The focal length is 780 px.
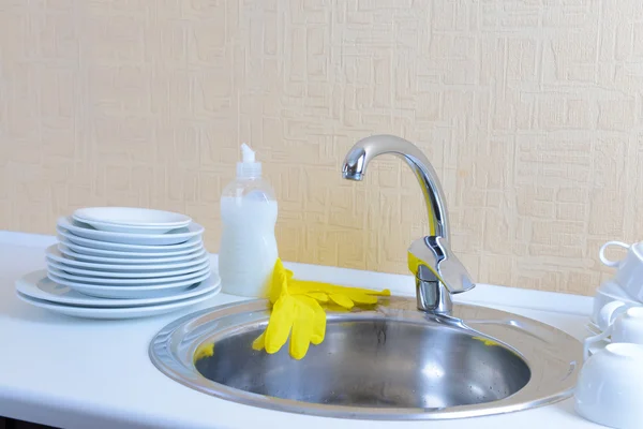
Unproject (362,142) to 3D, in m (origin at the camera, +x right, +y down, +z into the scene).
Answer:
(0.06, -0.10, 1.08)

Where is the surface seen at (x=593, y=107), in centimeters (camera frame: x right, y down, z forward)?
(41, -16, 119)

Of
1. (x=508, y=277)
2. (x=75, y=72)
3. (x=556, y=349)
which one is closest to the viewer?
(x=556, y=349)

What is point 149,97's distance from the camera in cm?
147

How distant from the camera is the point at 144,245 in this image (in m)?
1.12

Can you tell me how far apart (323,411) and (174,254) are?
420 millimetres

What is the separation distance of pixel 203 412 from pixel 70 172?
90 cm

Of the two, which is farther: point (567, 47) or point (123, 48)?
point (123, 48)

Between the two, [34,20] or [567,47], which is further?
[34,20]

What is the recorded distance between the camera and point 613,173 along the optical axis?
3.90 ft

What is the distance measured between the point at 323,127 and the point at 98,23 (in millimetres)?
506

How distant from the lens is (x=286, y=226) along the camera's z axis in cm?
140

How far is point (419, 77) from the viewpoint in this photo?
4.18 feet

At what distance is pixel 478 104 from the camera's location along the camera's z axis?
124 cm

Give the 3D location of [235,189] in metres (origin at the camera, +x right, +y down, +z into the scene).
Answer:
(-0.14, -0.04, 1.25)

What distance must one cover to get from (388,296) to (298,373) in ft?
0.69

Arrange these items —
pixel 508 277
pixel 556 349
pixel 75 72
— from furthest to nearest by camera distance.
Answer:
1. pixel 75 72
2. pixel 508 277
3. pixel 556 349

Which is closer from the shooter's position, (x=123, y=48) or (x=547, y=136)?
(x=547, y=136)

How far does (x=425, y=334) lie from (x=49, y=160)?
0.86 metres

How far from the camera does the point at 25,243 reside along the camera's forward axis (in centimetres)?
160

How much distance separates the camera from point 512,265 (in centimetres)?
126

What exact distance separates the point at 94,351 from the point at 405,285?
0.55m

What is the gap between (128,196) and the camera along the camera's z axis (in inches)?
59.6
